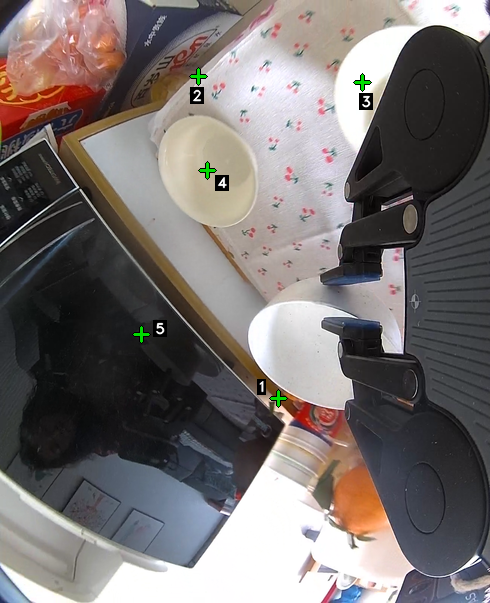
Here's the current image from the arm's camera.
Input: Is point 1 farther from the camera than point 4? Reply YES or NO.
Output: YES.
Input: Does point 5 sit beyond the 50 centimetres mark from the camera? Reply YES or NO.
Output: NO.
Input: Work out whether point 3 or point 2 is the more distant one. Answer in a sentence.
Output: I think point 2.
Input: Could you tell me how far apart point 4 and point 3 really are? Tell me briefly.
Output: About 19.3 centimetres.
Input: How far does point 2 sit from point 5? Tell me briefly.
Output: roughly 26.2 centimetres
